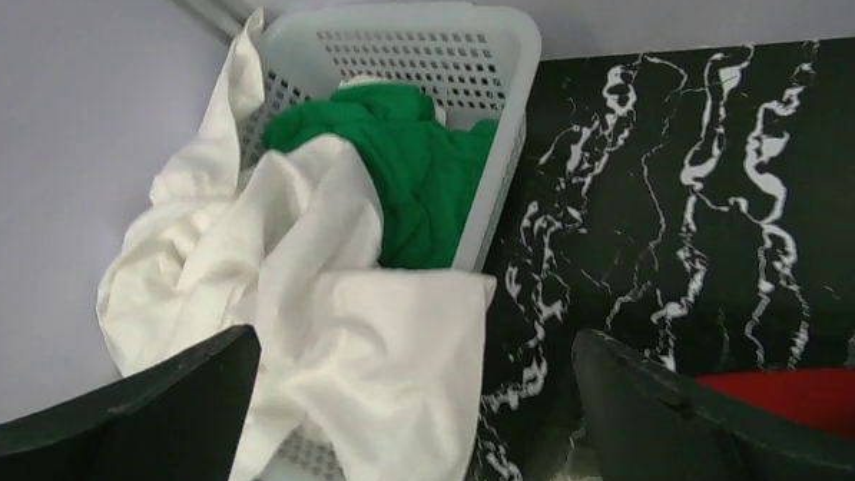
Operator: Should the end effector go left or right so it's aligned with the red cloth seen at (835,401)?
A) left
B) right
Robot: B) right
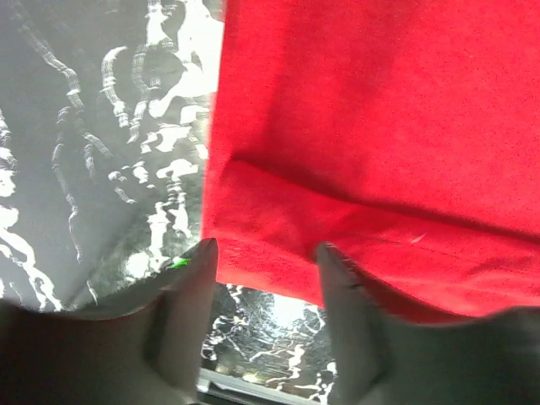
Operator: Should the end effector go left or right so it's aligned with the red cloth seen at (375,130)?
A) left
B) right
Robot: B) right
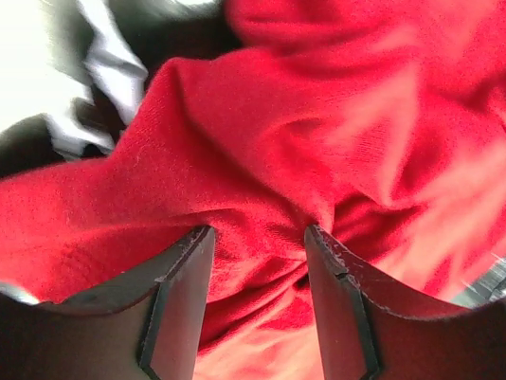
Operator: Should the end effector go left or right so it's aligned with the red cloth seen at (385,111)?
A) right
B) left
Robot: A) right
